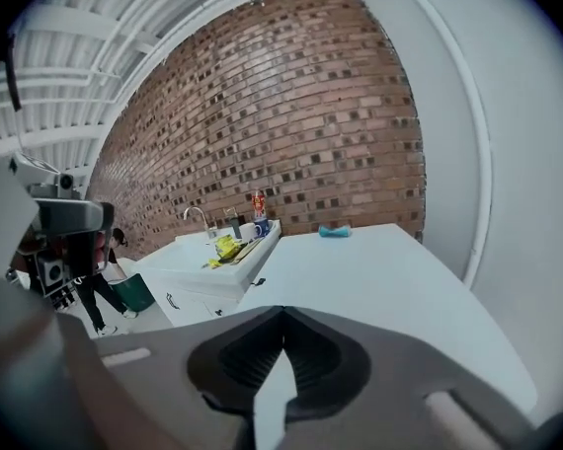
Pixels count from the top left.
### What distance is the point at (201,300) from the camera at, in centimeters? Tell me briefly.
Seen from the camera, the point at (201,300) lies at a depth of 62.5cm.

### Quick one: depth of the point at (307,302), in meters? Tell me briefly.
The point at (307,302) is at a depth of 0.339m.

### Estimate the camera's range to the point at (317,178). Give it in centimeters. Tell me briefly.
From the lens, the point at (317,178) is about 75.1cm away.

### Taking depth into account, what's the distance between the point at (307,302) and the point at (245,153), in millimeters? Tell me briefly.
The Euclidean distance from the point at (307,302) to the point at (245,153) measures 817mm.

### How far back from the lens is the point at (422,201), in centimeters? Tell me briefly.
From the viewpoint of this photo, the point at (422,201) is 61.8cm away.

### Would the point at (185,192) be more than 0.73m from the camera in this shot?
Yes

